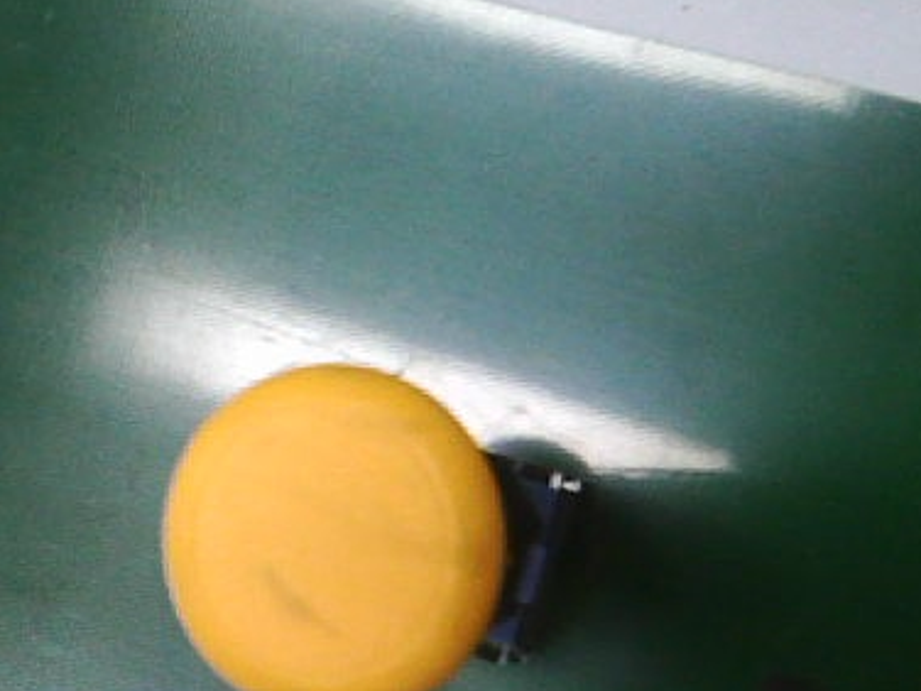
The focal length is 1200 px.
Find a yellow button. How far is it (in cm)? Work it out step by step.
Position in the image: (331, 535)
Endpoints: (165, 542), (503, 542)
Size in the image = 503 - 165 = 338 px
Real size ≈ 3.8 cm
Depth = focal length × real size / size in the image = 1200 × 3.8 / 338 = 13.5 cm
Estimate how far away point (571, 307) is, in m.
0.195
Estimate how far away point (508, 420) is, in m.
0.197
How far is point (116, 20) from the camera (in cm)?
21.8
